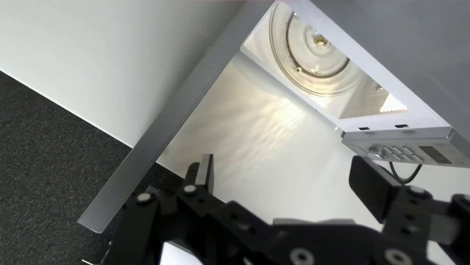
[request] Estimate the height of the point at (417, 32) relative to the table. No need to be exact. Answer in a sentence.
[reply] The point at (417, 32) is 0.25 m above the table.
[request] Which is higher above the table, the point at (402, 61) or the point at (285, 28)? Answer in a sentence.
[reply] The one that's higher is the point at (402, 61).
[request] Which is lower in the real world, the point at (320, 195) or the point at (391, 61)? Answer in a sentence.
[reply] Of the point at (320, 195) and the point at (391, 61), the point at (320, 195) is lower.
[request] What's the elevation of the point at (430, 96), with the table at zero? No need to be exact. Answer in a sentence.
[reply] Relative to the table, the height of the point at (430, 96) is 0.25 m.
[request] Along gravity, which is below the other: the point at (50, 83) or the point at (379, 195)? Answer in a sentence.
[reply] Of the point at (50, 83) and the point at (379, 195), the point at (50, 83) is lower.
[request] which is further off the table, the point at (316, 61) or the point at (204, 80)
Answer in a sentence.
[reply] Of the point at (316, 61) and the point at (204, 80), the point at (204, 80) is higher.
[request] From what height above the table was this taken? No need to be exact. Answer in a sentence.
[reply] The camera is 0.54 m above the table.
